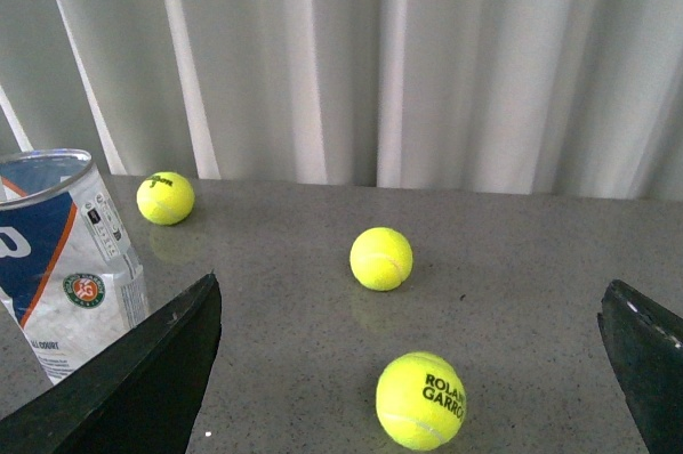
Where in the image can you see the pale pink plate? I can't tell, because I don't see any pale pink plate.
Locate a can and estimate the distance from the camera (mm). (63, 262), 251 millimeters
